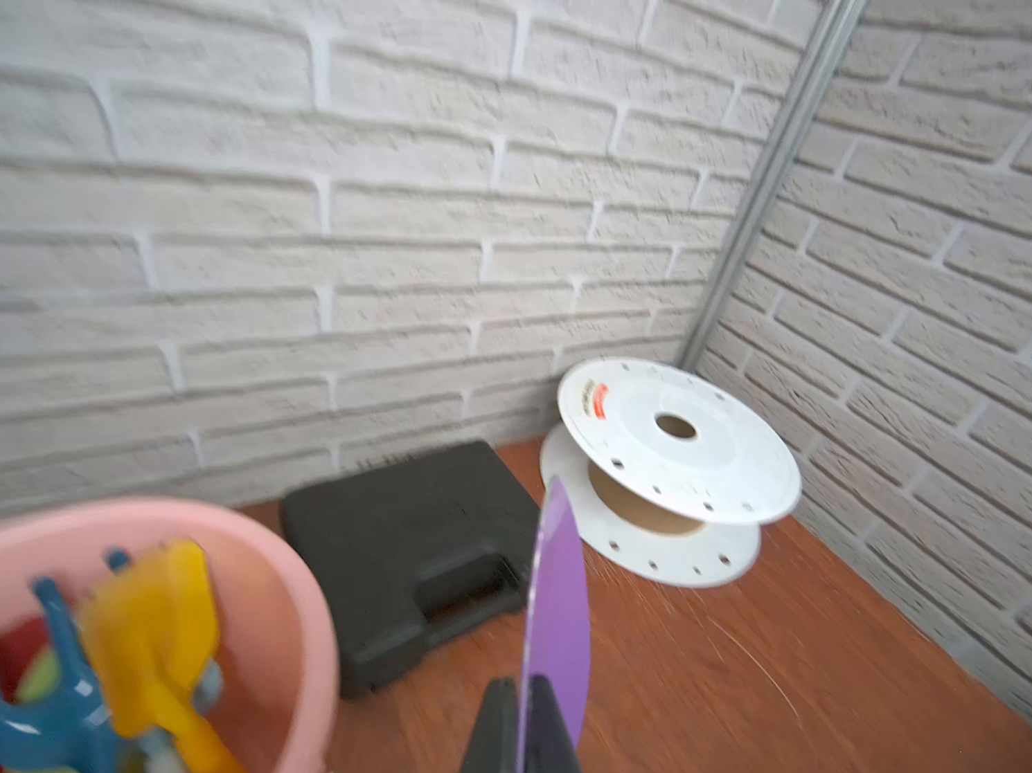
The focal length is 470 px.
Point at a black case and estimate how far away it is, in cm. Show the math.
Location: (413, 538)
Edge pixels: (391, 465), (452, 637)
Apparent size = √((452 - 391)² + (637 - 465)²) = 182 px
Actual size ≈ 17.1 cm
Distance from the camera = focal length × actual size / apparent size = 470 × 17.1 / 182 = 44.2 cm
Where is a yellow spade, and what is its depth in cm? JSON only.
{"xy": [150, 615], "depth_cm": 25.9}
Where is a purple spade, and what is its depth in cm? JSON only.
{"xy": [556, 644], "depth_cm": 10.8}
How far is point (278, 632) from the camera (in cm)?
26.5
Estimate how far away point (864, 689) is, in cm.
48.2
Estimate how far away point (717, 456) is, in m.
0.556
